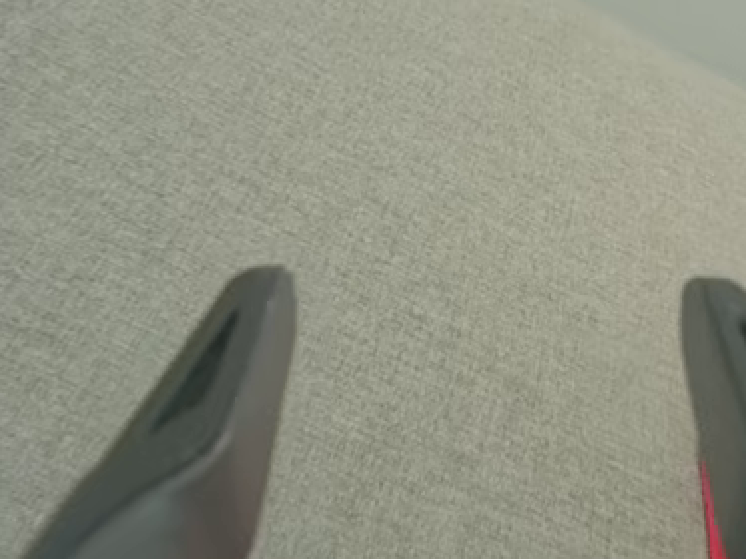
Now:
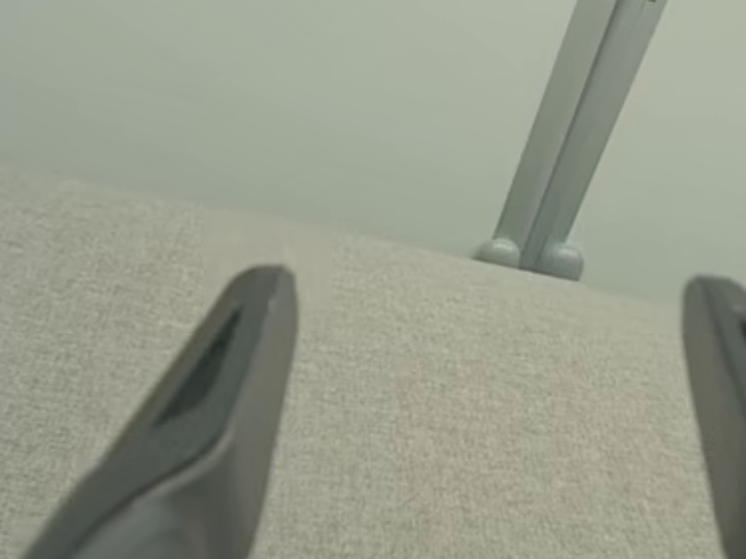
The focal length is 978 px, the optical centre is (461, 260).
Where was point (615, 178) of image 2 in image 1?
out of view
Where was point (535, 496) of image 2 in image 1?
out of view
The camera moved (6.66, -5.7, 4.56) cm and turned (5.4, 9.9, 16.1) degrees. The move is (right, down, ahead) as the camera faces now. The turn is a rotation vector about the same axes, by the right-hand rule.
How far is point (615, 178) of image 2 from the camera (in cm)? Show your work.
In image 1: out of view, so can't triangulate
Depth by eye ~ 79.0 cm
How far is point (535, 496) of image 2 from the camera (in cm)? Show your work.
In image 1: out of view, so can't triangulate
Depth by eye ~ 32.9 cm
